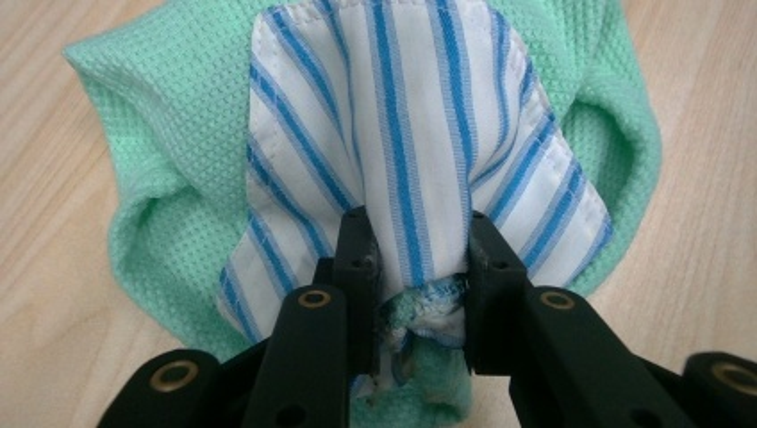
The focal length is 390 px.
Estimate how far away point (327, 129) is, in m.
0.095
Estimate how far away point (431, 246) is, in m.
0.085
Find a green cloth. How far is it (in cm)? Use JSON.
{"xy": [161, 68], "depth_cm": 9.3}
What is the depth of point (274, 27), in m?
0.095
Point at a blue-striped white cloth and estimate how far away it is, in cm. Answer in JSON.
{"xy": [402, 123], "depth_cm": 8.5}
